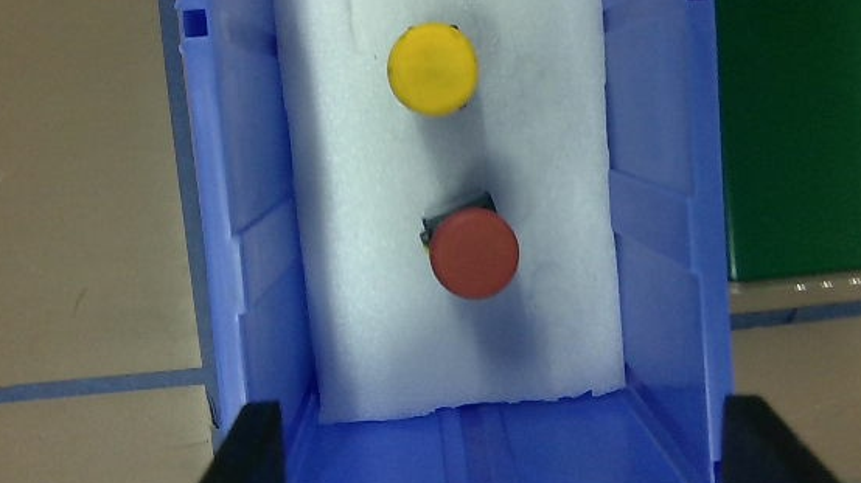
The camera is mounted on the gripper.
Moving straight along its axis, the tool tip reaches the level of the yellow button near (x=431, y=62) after 0.152m.
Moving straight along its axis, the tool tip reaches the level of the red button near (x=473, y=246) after 0.150m.
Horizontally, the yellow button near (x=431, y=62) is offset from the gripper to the left.
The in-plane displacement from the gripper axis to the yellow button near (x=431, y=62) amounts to 0.018m to the left and 0.081m up.
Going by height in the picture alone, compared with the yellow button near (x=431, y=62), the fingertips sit lower.
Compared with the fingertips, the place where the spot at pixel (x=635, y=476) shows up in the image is lower.
